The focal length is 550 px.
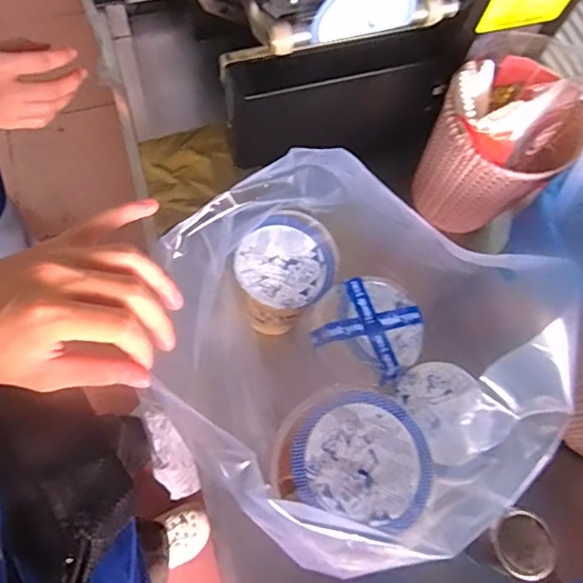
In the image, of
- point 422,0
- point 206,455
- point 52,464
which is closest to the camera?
point 206,455

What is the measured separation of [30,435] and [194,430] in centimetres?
13.1

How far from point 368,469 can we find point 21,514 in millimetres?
239

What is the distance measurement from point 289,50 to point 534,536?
48.1 cm

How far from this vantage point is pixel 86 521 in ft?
1.29

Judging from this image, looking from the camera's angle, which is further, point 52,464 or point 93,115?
point 93,115

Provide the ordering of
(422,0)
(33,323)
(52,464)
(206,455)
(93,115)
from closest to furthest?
1. (33,323)
2. (206,455)
3. (52,464)
4. (422,0)
5. (93,115)

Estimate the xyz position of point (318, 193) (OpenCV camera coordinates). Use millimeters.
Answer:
(21, -78, 432)

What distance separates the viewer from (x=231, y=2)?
63.8cm

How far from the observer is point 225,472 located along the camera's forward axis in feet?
1.15

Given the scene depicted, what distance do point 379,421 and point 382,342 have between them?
0.07m

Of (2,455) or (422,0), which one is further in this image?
(422,0)

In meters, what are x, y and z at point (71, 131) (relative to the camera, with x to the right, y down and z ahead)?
(-0.656, -0.475, 1.558)

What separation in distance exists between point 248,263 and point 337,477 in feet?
0.62

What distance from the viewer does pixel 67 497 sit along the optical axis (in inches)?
15.47

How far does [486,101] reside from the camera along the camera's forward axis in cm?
54.5

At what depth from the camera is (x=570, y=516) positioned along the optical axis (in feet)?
2.03

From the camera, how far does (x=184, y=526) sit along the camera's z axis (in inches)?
49.20

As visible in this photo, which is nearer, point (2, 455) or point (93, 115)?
point (2, 455)

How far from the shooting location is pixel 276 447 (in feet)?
1.31

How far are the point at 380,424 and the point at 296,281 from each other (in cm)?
14.0

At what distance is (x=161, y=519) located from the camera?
123.5 cm

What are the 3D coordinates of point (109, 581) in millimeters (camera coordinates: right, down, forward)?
(-156, 245, 480)
